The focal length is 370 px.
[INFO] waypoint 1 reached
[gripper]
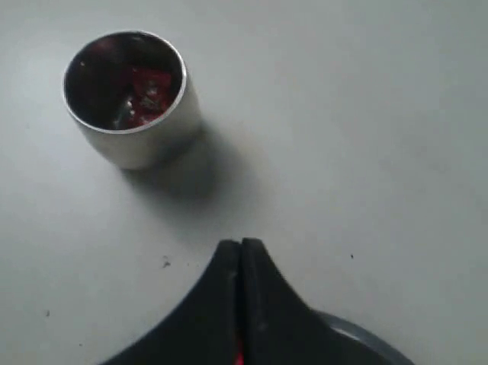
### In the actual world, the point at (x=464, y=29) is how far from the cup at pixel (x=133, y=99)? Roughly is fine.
~268mm

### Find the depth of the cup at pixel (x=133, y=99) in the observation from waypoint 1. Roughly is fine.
I'd say 263mm.

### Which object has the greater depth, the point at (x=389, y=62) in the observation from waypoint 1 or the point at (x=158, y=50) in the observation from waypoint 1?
The point at (x=389, y=62) in the observation from waypoint 1.

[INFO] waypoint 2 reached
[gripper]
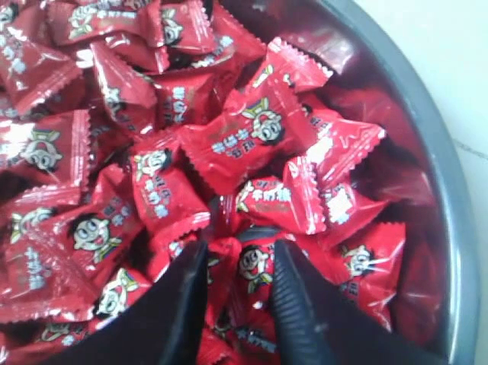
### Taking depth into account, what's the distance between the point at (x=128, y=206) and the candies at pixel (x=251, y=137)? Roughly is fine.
It comes to 50mm.

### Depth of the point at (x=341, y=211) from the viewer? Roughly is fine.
129mm or so.

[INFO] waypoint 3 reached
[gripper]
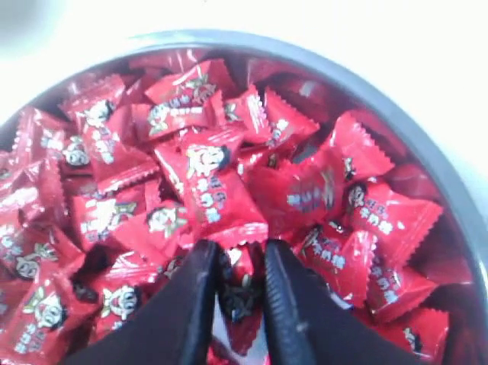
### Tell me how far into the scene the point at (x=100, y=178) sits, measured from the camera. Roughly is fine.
I'd estimate 161mm.

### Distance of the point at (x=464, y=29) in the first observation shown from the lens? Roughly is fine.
309mm.

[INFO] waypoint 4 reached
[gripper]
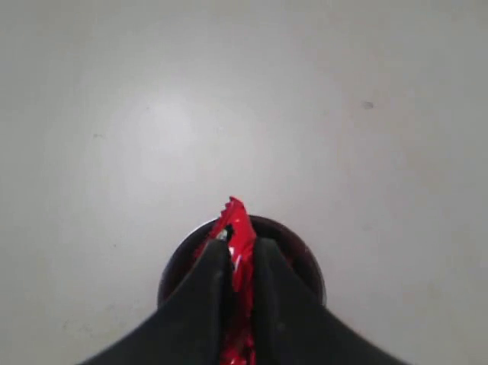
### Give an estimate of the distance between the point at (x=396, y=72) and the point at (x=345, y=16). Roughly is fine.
roughly 76mm

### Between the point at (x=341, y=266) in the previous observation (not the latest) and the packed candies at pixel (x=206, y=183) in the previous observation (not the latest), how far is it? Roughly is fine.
65mm

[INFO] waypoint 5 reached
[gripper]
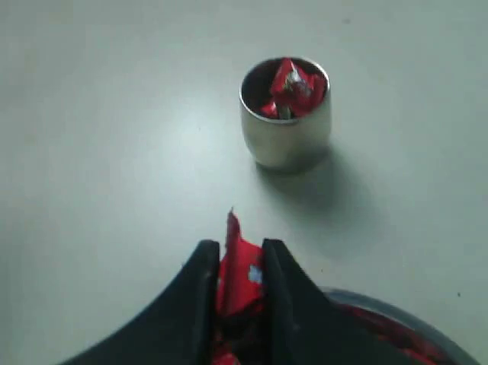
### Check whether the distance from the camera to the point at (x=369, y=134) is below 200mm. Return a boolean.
False

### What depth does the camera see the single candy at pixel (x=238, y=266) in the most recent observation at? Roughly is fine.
It's about 94mm away.

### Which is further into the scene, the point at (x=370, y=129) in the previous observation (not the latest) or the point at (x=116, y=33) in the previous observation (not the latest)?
That's the point at (x=116, y=33) in the previous observation (not the latest).

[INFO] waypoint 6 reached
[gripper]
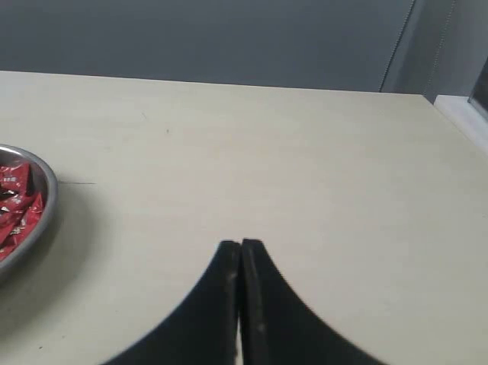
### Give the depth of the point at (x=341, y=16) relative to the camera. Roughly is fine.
The point at (x=341, y=16) sits about 811mm away.

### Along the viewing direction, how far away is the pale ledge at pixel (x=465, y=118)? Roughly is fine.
About 609mm.

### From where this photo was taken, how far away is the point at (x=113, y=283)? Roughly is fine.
The depth is 314mm.

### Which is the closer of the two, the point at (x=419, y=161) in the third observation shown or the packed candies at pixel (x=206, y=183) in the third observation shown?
The packed candies at pixel (x=206, y=183) in the third observation shown is closer.

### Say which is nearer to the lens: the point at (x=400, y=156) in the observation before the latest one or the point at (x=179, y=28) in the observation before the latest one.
Looks like the point at (x=400, y=156) in the observation before the latest one.

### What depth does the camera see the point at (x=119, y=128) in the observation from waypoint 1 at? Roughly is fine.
262mm.

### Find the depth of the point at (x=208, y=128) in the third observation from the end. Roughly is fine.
The point at (x=208, y=128) in the third observation from the end sits about 284mm away.

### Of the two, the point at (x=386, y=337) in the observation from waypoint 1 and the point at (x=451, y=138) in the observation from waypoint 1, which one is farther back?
The more distant is the point at (x=451, y=138) in the observation from waypoint 1.

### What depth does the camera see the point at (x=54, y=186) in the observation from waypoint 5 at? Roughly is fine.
354mm, roughly.

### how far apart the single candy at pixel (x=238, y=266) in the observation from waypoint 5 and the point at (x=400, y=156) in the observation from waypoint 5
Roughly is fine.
Looks like 267mm.

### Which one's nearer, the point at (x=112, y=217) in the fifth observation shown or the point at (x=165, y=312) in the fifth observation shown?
The point at (x=165, y=312) in the fifth observation shown is closest.

